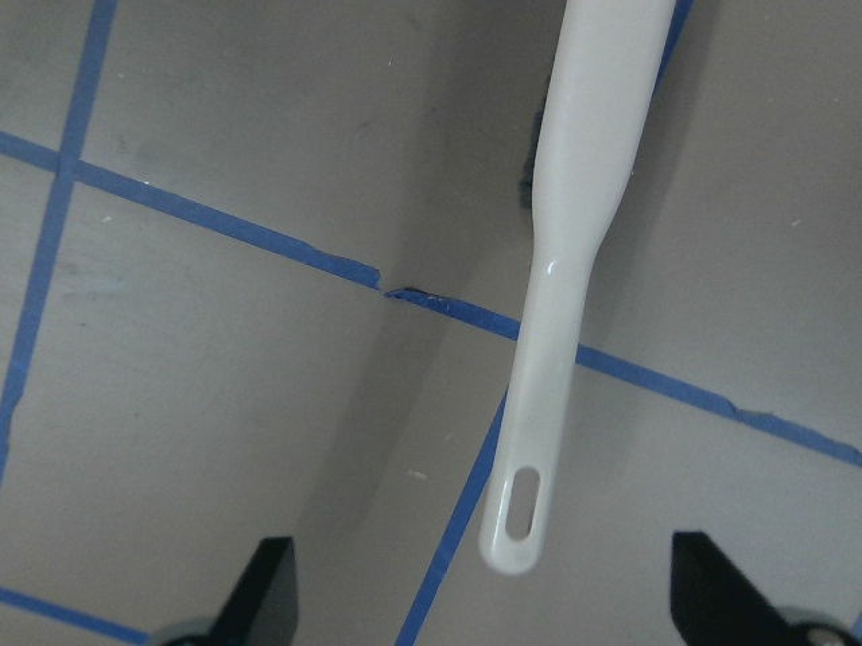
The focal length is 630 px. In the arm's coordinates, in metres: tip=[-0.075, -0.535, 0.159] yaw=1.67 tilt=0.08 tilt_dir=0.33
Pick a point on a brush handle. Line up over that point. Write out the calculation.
Brush handle: pixel (612, 39)
Spot straight below the gripper: (453, 383)
Offset right in the image ≈ 0.059 m
Offset up in the image ≈ 0.146 m
Image right, in the arm's axes = (cos(yaw), sin(yaw)) = (cos(1.67), sin(1.67)) = (-0.099, 0.995)
Image up, in the arm's axes = (-sin(yaw), cos(yaw)) = (-0.995, -0.099)
Move = offset right * image right + offset up * image up = 0.059 * (-0.099, 0.995) + 0.146 * (-0.995, -0.099) = (-0.151, 0.044) m
Goal = tip + move = (-0.075, -0.535) + (-0.151, 0.044) = (-0.226, -0.491) m
Length of the move = sqrt((-0.151)^2 + 0.044^2) = 0.157 m
Lined up already (within 0.02 m)? 0.157 >= 0.02, so no
